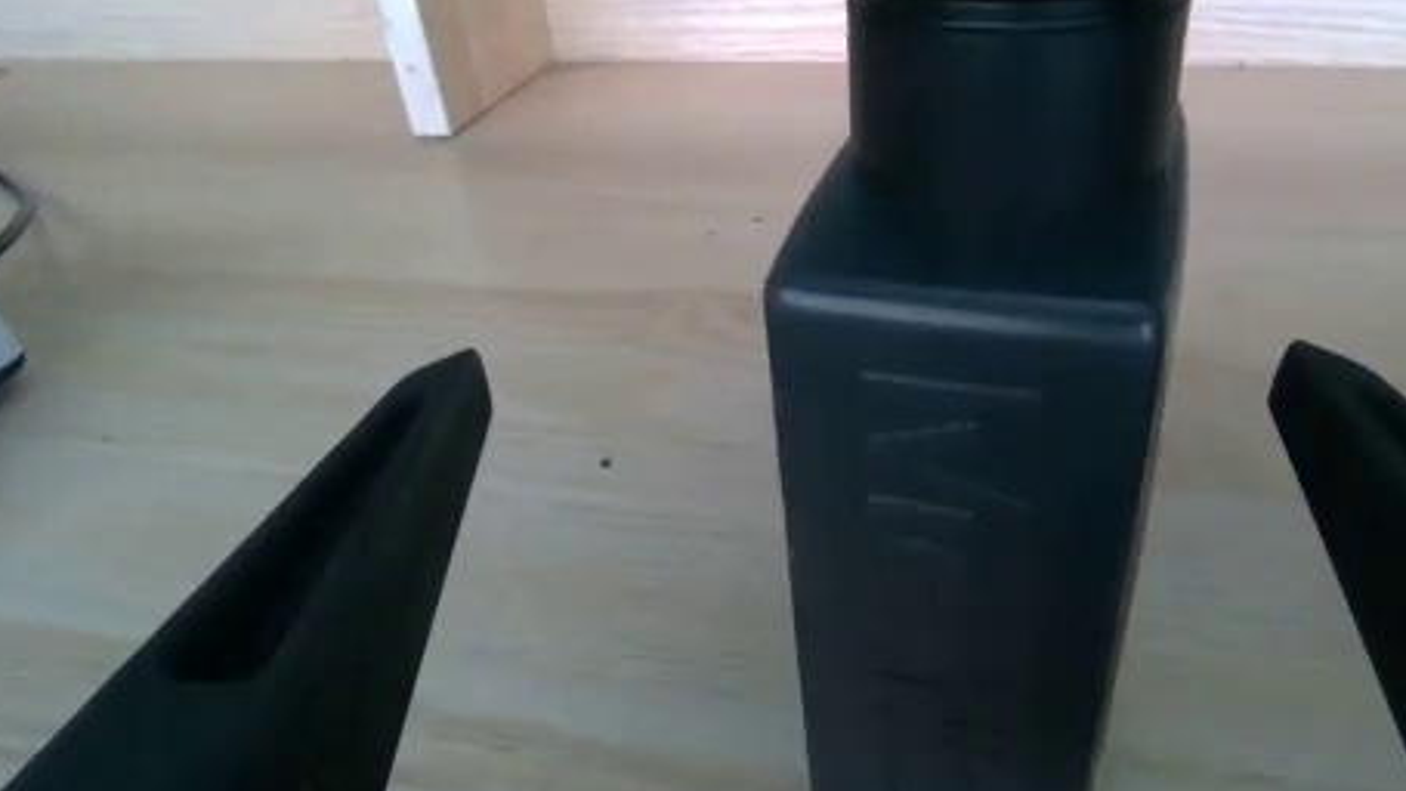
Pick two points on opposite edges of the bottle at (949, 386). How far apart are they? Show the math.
True size ≈ 3.1 cm
Opposite edges: (770, 372), (1164, 404)
Size in pixels = √((1164 − 770)² + (404 − 372)²) = 395 px
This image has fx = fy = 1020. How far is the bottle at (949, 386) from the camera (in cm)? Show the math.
Distance = focal length × true size ÷ size in pixels = 1020 × 3.1 ÷ 395 = 8.0 cm
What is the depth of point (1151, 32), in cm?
7.6
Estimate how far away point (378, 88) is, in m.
0.479
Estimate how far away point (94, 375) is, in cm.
27.8
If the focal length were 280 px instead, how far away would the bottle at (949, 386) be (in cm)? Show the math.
Distance = focal length × true size ÷ size in pixels = 280 × 3.1 ÷ 395 = 2.2 cm
